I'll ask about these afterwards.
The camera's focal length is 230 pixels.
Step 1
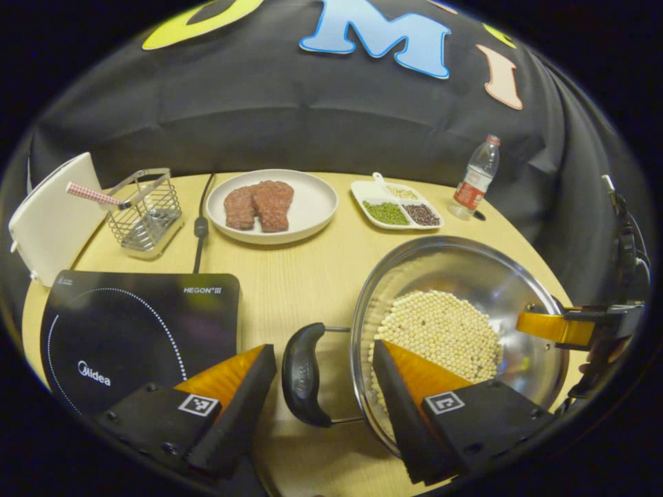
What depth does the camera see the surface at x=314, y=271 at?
Roughly 26.2 centimeters.
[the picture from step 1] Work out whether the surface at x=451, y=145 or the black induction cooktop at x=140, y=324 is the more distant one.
The surface at x=451, y=145.
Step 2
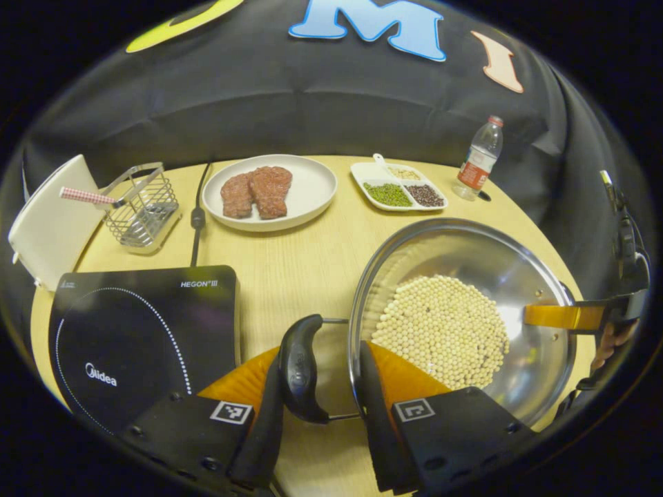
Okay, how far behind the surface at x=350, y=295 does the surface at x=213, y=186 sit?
Roughly 8.0 centimeters.
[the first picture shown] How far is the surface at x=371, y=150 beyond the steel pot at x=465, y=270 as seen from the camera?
Roughly 22.0 centimeters.
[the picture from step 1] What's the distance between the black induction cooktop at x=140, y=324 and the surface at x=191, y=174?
Roughly 42.6 centimeters.
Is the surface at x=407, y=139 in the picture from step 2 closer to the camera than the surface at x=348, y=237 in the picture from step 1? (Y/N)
N.
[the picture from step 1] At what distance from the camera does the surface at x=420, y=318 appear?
Roughly 20.7 centimeters.
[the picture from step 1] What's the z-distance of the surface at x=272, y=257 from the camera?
Roughly 26.9 centimeters.
